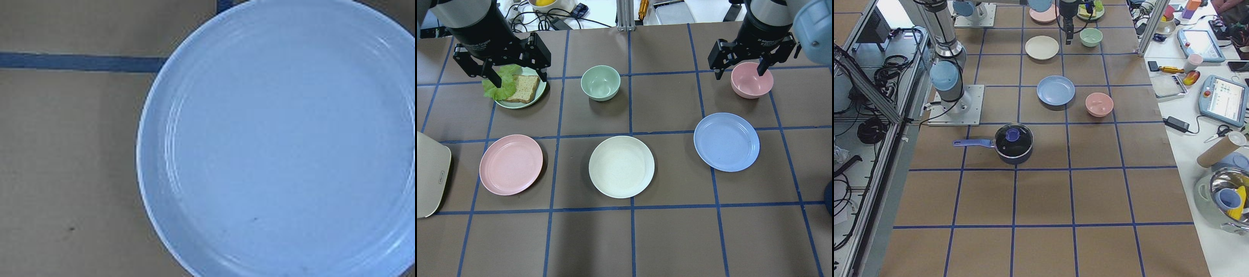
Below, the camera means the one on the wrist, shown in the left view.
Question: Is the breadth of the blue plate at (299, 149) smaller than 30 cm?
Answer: yes

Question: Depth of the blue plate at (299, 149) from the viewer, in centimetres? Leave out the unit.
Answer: 45.6

